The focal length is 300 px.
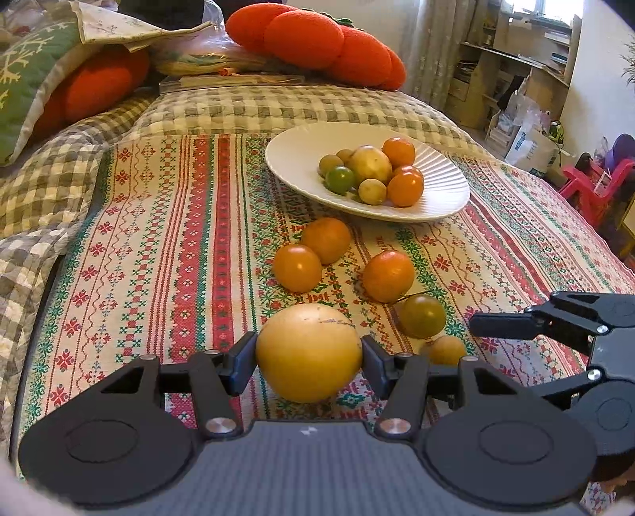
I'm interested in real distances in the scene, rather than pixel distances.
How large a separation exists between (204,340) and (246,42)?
49.8 centimetres

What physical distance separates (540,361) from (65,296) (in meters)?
0.40

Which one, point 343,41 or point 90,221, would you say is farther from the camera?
point 343,41

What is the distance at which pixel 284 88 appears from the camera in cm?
40.1

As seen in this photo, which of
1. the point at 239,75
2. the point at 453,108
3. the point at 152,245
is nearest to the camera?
the point at 152,245

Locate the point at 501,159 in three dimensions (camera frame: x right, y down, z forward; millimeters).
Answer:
(1249, -728, 1523)

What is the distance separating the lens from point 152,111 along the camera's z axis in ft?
1.08

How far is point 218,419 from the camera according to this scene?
0.06m

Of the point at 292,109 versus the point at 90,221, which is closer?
the point at 90,221

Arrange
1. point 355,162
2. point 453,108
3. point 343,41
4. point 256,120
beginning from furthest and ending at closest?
point 453,108, point 343,41, point 256,120, point 355,162

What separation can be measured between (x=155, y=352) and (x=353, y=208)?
17.4 cm

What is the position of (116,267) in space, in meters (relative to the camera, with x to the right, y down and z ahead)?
(-0.167, -0.003, 0.218)

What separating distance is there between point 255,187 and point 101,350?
0.22 meters

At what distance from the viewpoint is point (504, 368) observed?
0.18 meters

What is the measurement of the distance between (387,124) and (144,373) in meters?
0.42

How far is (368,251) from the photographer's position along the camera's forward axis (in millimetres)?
252

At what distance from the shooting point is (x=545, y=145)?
1.20 meters

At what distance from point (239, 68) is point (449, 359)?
585mm

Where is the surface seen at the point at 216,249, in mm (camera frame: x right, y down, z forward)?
(-77, -18, 240)

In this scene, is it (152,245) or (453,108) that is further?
(453,108)

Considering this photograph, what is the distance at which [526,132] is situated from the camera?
50.18 inches

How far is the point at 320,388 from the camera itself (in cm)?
12.2

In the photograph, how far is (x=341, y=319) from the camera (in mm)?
138
